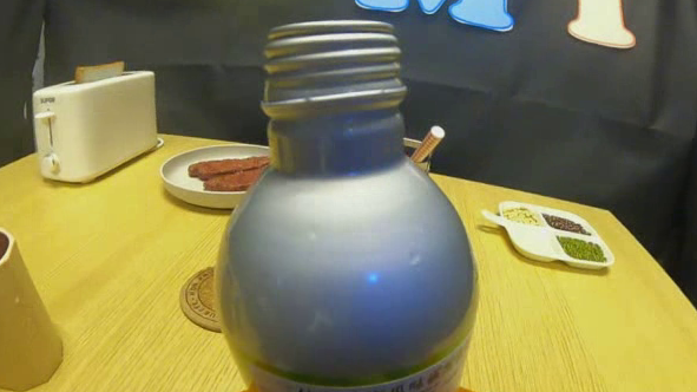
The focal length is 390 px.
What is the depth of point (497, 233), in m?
0.471
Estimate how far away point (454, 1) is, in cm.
60.6
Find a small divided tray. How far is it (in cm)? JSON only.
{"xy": [551, 235], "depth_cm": 45.0}
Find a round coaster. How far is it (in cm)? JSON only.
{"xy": [201, 300], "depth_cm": 29.0}
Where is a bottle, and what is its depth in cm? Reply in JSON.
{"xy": [346, 272], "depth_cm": 7.1}
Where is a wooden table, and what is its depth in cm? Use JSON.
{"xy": [602, 352], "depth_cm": 28.2}
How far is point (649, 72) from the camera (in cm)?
57.1
